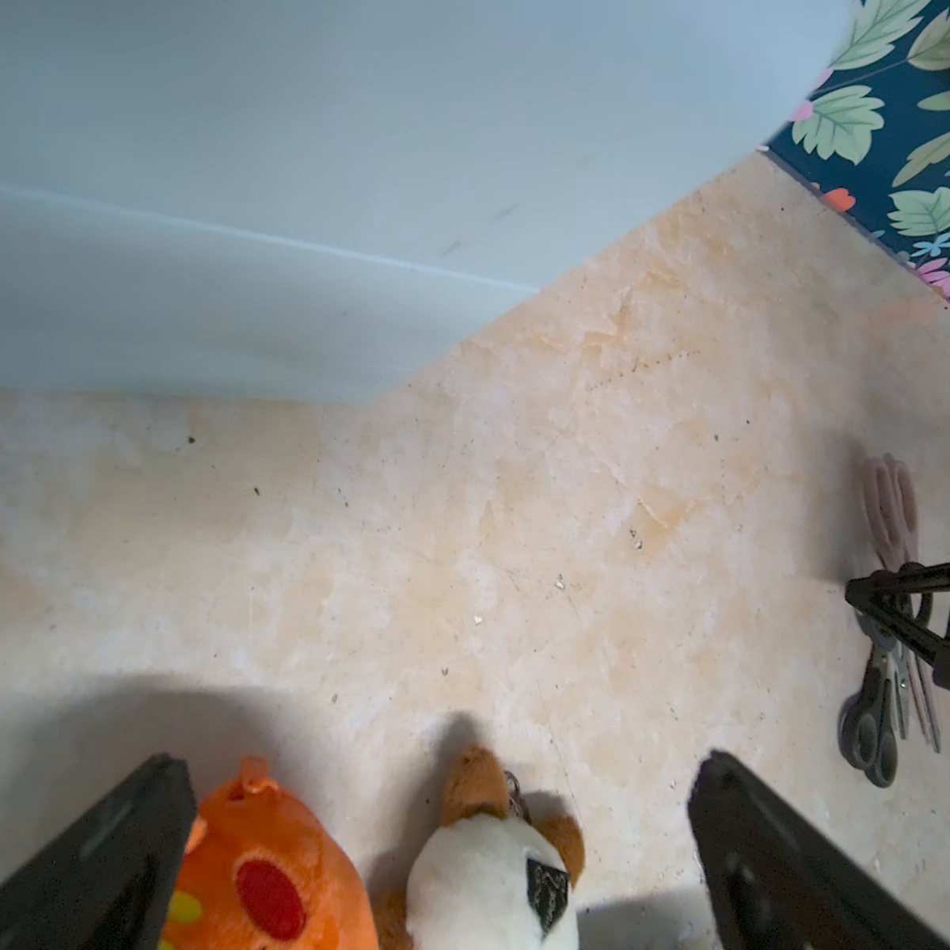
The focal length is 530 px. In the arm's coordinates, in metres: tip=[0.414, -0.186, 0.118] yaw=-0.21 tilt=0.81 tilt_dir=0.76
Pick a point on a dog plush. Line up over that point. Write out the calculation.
Dog plush: at (499, 865)
Spot straight below the gripper: (300, 683)
Offset right in the picture ≈ 0.060 m
Offset up in the picture ≈ -0.056 m
Picture right, in the arm's axes = (cos(yaw), sin(yaw)) = (cos(-0.21), sin(-0.21)) = (0.978, -0.208)
Picture up, in the arm's axes = (-sin(yaw), cos(yaw)) = (0.208, 0.978)
Move = offset right × picture right + offset up × picture up = 0.060 × (0.978, -0.208) + (-0.056) × (0.208, 0.978) = (0.047, -0.067) m
Goal = tip + move = (0.414, -0.186) + (0.047, -0.067) = (0.461, -0.253) m
Length of the move = √(0.047² + (-0.067)²) = 0.082 m
Lined up before moving (within 0.02 m)? 0.082 ≥ 0.02, so no
